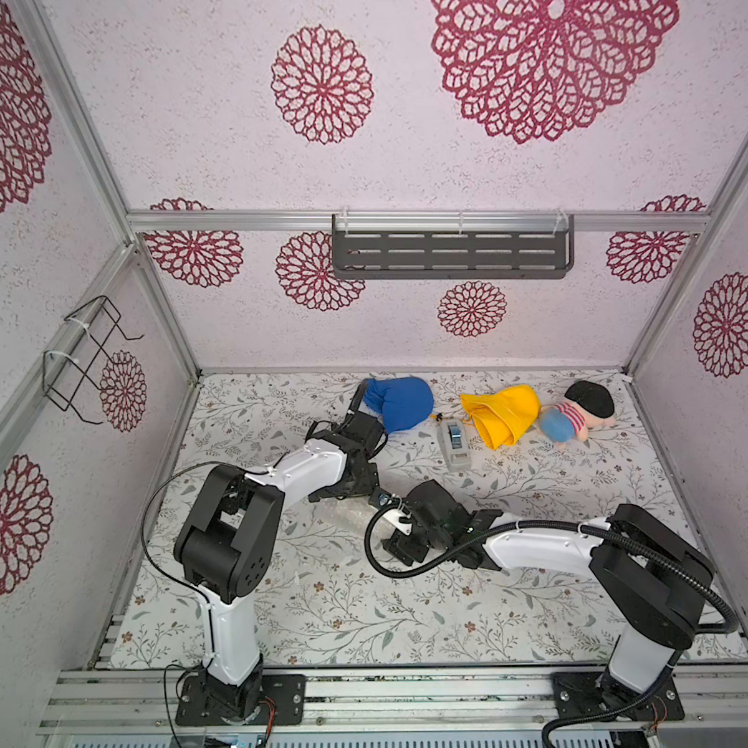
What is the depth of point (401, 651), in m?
0.806
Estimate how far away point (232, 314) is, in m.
1.136
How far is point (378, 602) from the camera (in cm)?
85.9
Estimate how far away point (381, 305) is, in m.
1.128
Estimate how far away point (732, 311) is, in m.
0.931
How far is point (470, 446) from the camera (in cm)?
108.3
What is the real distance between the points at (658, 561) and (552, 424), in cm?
56.8
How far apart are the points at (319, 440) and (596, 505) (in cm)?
63.7
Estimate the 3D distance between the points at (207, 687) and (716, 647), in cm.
84.1
